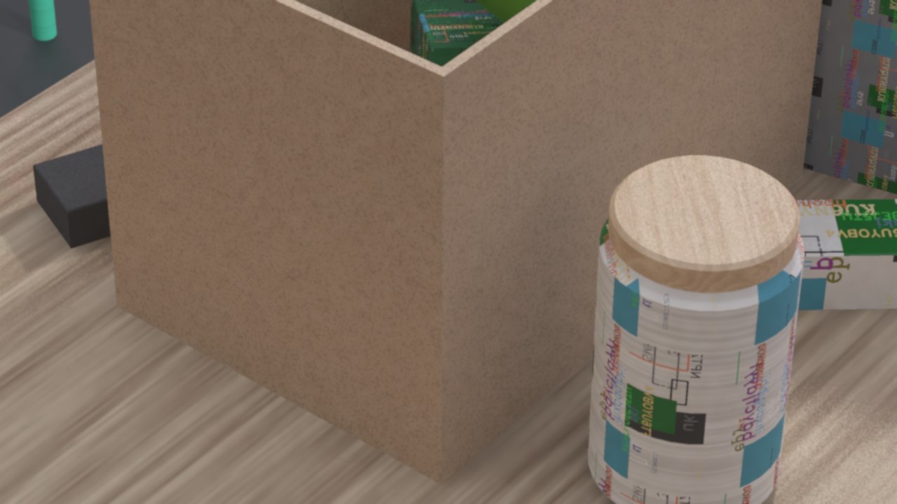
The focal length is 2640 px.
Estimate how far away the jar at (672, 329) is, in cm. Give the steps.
Real size ≈ 8.4 cm
Endpoints: (595, 326), (794, 336)
Apparent size = √((794 − 595)² + (336 − 326)²) = 199 px
Depth = focal length × real size / apparent size = 2640 × 8.4 / 199 = 111.4 cm
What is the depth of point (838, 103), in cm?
133.5
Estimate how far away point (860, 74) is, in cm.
131.9
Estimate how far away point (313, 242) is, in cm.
115.1
